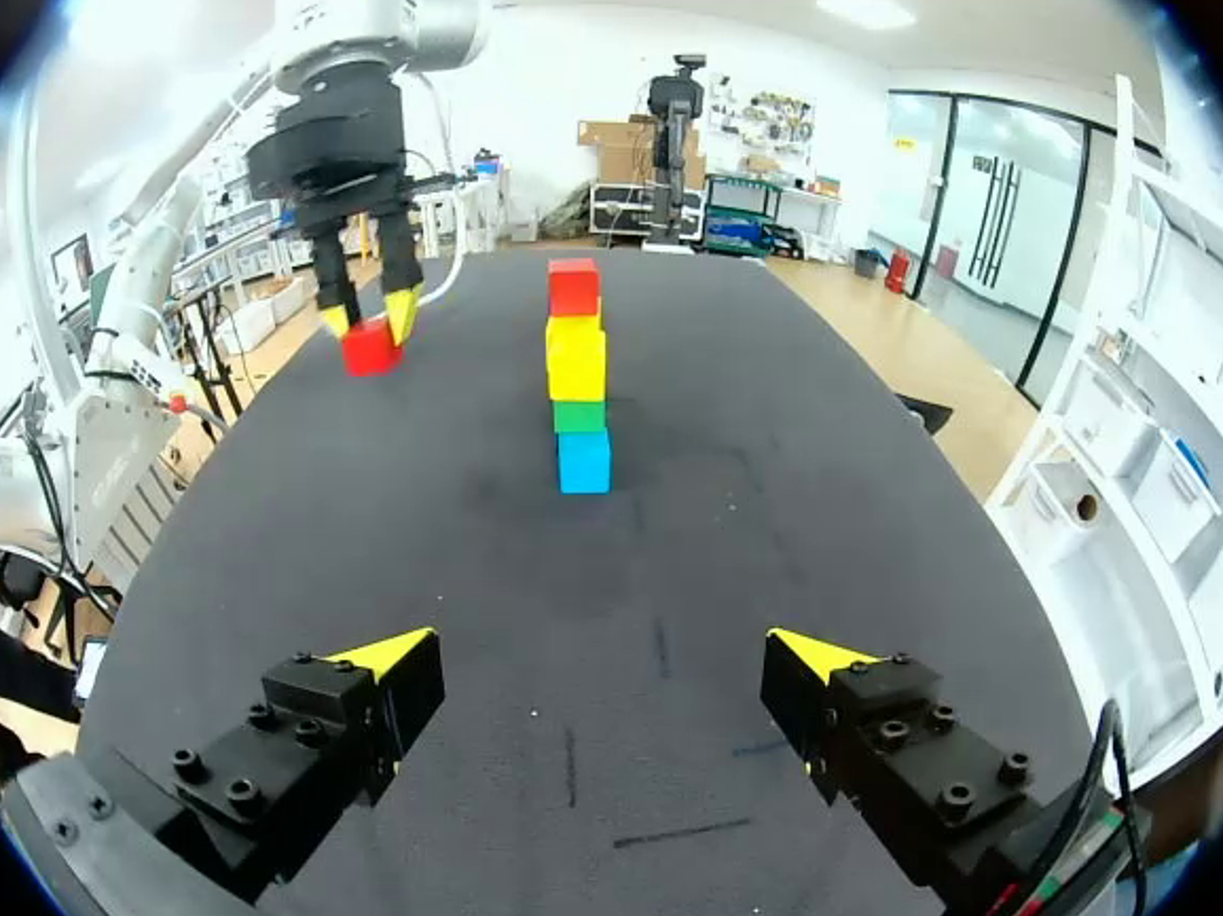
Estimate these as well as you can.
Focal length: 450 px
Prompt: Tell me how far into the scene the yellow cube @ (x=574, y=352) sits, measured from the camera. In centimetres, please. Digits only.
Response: 23

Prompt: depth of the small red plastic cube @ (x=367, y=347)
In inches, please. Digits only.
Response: 10

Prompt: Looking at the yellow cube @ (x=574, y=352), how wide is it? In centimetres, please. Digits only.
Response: 3

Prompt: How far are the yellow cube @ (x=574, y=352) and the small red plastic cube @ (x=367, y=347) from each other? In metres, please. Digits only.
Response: 0.14

